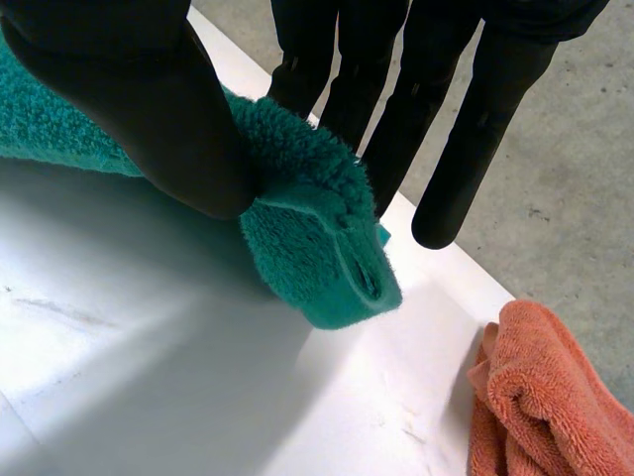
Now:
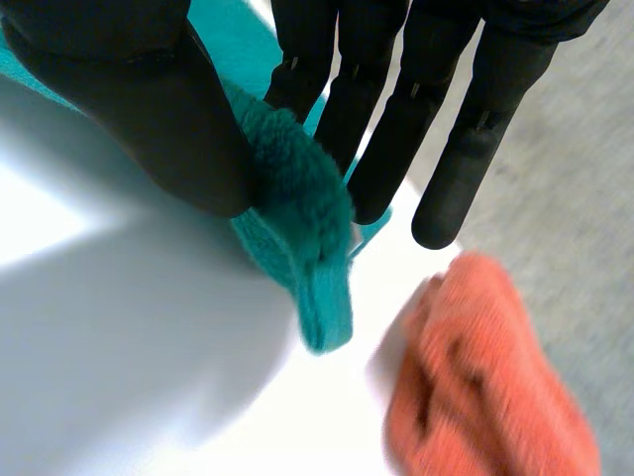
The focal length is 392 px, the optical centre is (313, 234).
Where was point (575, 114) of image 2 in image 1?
[595, 151]
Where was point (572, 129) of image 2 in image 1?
[595, 165]
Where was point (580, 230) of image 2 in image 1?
[627, 259]
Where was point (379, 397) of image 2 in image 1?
[457, 453]
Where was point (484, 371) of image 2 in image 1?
[552, 413]
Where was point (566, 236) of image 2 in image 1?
[614, 266]
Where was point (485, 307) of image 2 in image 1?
[541, 356]
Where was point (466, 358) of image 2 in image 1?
[531, 407]
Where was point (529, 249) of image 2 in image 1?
[579, 283]
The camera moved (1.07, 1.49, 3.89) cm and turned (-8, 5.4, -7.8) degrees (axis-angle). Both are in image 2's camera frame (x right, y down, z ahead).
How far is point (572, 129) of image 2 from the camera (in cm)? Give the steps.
Match in image 1: (595, 165)
Lens distortion: small
With the camera's turn undone = (595, 165) rotated by (8, -5.4, 7.8) degrees = (559, 149)
Parallax in y = 149 - 129 = 20 px
Pixels from centre = 149 - 234 = -85 px
Depth = (focal length × move down - pixels from centre × move ahead) / parallax = (392 × 1.49 - (-85) × 3.89) / 20 = (584.08 - (-330.65)) / 20 = 914.73 / 20 = 45.7 cm
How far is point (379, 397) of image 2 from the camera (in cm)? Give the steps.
Match in image 1: (457, 453)
Lens distortion: small
With the camera's turn undone = (457, 453) rotated by (8, -5.4, 7.8) degrees = (384, 395)
Parallax in x = 384 - 379 = 5 px, too small to triangulate
Estimated depth ≈ 23.2 cm
